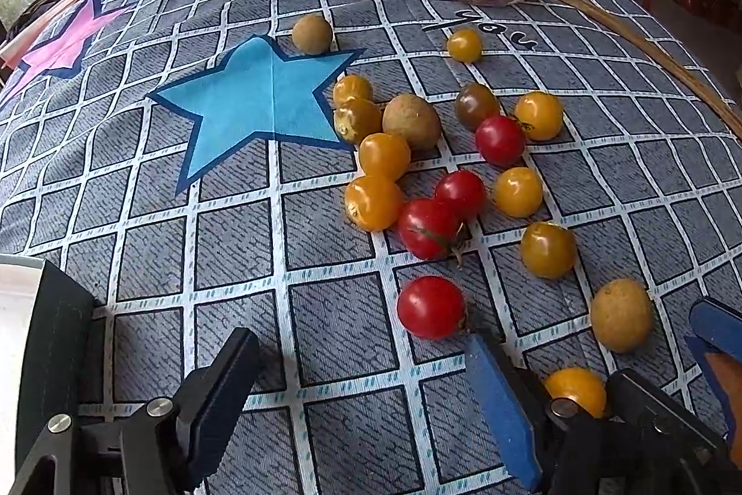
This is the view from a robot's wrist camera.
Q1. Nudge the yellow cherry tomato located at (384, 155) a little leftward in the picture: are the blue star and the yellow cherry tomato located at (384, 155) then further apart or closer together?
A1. Closer together

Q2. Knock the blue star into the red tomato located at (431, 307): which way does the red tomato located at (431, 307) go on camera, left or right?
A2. Right

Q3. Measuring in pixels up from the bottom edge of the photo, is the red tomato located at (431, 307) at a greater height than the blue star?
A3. No

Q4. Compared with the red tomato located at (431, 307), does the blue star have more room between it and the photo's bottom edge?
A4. Yes

